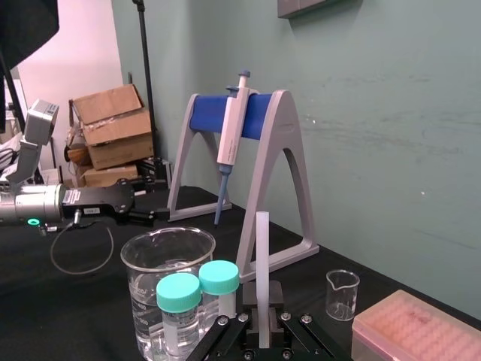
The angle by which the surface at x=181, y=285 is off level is 2 degrees.
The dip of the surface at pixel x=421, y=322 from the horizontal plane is 4 degrees.
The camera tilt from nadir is 75 degrees.
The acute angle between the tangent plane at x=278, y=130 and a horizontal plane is 89 degrees.
